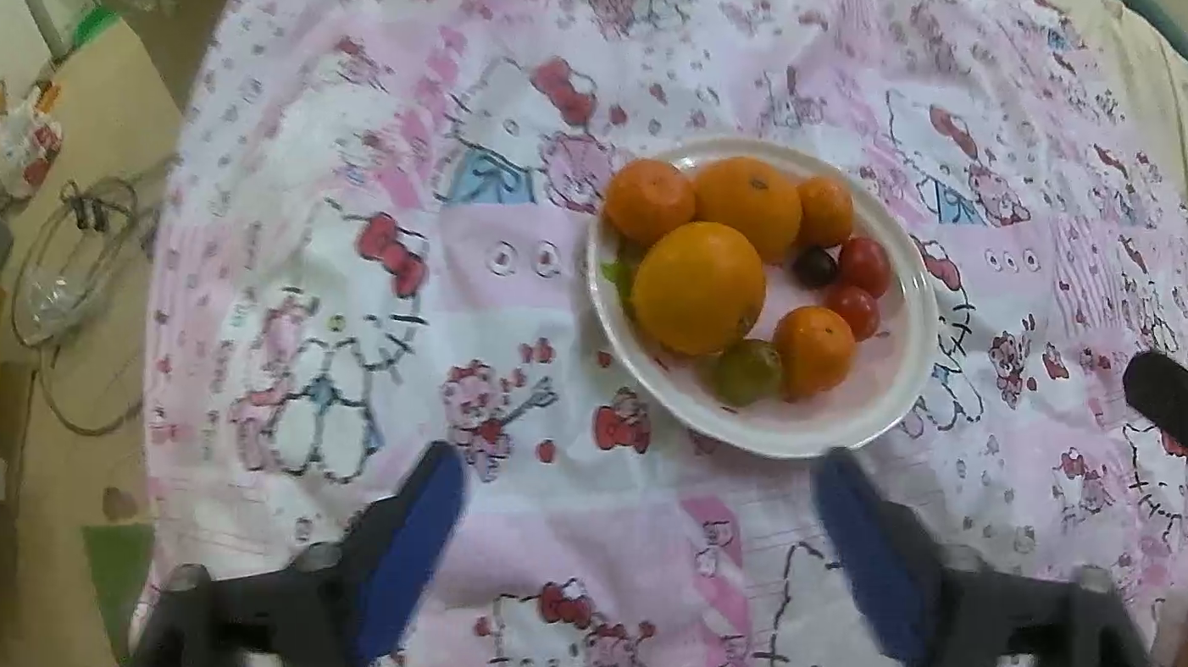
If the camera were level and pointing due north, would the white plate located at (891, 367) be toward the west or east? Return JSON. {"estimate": "east"}
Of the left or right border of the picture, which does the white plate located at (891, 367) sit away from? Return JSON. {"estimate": "left"}
